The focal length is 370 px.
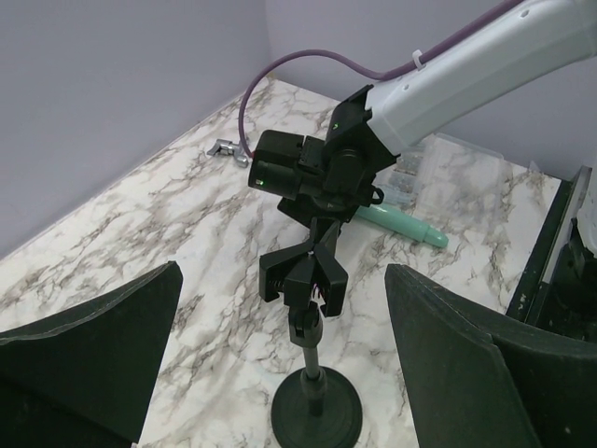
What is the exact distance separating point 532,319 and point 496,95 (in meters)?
0.356

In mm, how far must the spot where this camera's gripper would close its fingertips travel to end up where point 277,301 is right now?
400

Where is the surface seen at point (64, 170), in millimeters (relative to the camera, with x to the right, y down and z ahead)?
(-416, -103, 637)

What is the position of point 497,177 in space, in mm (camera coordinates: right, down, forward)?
(370, -95, 682)

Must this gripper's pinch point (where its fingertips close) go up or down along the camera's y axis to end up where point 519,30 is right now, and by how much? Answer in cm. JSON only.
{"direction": "up", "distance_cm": 15.6}

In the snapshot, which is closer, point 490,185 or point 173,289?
point 173,289

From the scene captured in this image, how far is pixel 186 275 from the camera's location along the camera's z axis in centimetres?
57.4

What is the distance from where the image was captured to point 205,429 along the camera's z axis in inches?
17.12

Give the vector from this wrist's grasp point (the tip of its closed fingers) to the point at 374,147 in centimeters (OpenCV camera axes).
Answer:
(7.7, -9.6, 20.0)

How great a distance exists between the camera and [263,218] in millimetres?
642

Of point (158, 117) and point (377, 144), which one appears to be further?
point (158, 117)

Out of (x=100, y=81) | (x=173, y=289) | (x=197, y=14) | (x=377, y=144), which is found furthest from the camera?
(x=197, y=14)

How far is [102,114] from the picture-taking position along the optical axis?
2.128 ft

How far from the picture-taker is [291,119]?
2.720 feet

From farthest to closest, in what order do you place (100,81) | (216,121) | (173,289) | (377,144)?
(216,121) → (100,81) → (377,144) → (173,289)

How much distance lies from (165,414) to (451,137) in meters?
0.712

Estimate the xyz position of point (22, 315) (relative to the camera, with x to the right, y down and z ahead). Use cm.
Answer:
(-41.8, 13.0, 54.3)

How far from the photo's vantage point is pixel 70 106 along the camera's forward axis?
59.9cm

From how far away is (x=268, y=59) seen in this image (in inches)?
37.25

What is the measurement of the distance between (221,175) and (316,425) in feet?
1.579

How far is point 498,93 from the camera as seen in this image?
286 mm

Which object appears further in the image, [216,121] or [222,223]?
[216,121]

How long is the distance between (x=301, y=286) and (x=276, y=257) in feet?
0.084

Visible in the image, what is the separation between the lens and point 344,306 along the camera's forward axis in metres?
0.529

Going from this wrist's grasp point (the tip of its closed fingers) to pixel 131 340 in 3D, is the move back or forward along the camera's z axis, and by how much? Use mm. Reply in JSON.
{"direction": "back", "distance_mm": 43}

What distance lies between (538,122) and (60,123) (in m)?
0.844

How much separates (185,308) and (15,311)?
0.863 feet
